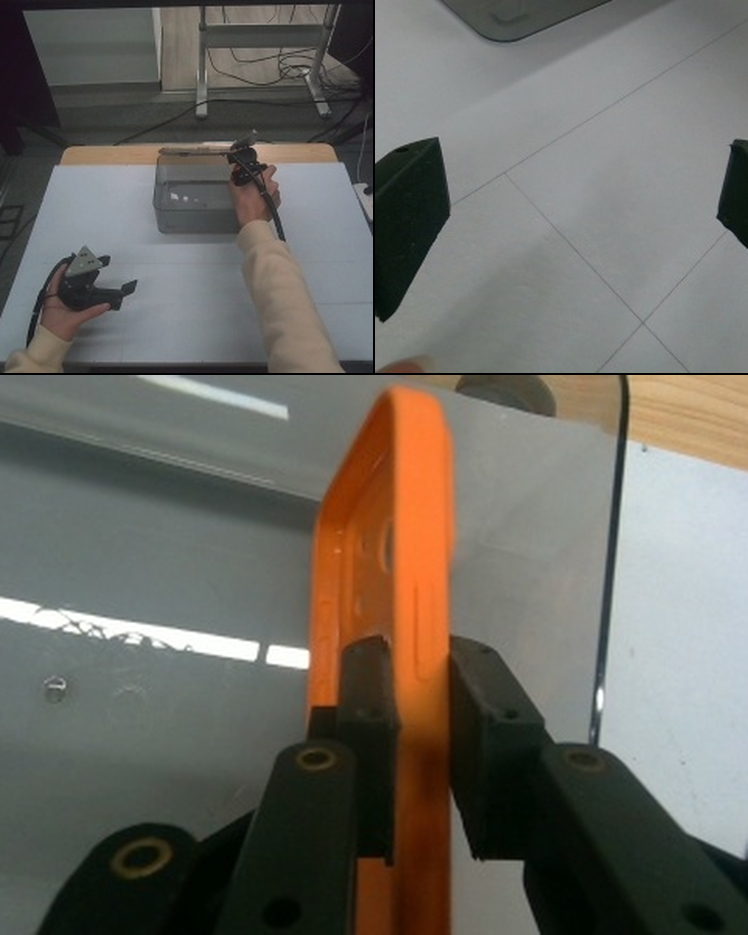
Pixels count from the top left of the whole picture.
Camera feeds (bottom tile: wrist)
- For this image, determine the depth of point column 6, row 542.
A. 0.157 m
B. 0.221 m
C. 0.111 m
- A. 0.157 m
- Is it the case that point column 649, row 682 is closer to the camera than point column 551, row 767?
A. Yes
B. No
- B. No
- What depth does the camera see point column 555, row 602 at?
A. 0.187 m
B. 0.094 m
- A. 0.187 m
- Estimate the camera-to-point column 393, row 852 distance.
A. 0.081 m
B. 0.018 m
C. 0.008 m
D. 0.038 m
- A. 0.081 m
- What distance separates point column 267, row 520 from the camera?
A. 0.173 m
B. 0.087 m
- A. 0.173 m
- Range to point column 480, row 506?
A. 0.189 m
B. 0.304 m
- A. 0.189 m
